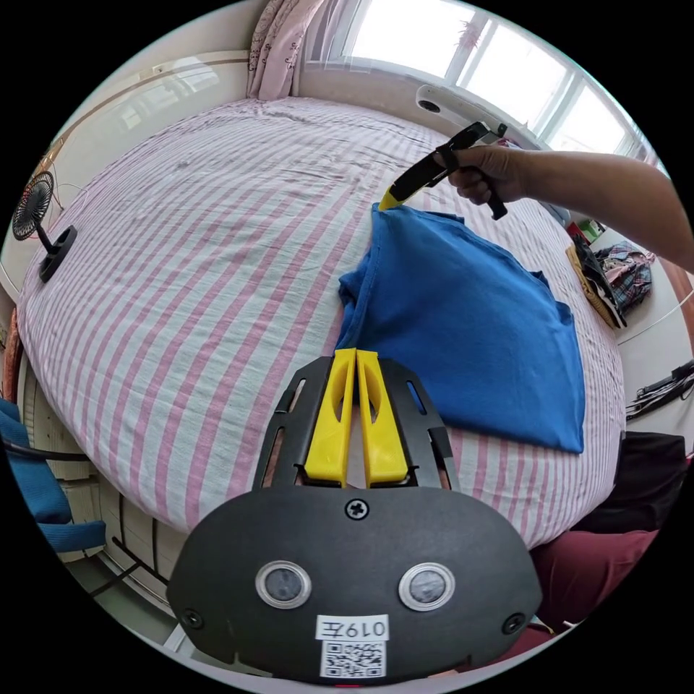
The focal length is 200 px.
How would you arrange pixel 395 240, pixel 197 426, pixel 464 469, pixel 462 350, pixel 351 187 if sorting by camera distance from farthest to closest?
pixel 351 187
pixel 395 240
pixel 462 350
pixel 464 469
pixel 197 426

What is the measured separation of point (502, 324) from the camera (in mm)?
247

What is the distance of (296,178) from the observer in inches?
12.01

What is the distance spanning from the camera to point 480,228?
0.350m

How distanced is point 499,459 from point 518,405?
7.7cm

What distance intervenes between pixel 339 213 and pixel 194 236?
0.756 ft

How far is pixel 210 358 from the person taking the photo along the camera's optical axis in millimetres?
175

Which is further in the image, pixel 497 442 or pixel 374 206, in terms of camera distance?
pixel 374 206

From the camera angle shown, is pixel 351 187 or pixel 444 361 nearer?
pixel 444 361

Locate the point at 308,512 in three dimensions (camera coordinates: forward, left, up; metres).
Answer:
(0.045, 0.012, -0.045)

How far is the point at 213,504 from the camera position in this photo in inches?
4.90

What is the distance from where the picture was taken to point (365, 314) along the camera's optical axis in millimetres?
211

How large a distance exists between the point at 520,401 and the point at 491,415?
67mm

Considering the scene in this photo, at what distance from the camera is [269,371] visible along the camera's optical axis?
18.3 centimetres

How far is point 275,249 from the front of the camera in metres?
0.235

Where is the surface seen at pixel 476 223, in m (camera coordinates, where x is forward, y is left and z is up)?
(0.356, -0.286, 0.294)

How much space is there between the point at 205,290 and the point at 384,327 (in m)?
0.215

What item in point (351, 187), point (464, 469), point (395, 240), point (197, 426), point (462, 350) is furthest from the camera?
point (351, 187)

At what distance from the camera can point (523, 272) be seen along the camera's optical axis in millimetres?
311

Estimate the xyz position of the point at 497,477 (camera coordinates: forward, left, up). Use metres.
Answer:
(0.173, -0.171, -0.147)

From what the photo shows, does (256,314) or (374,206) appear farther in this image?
(374,206)

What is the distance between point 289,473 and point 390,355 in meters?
0.160

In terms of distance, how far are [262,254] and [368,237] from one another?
150mm
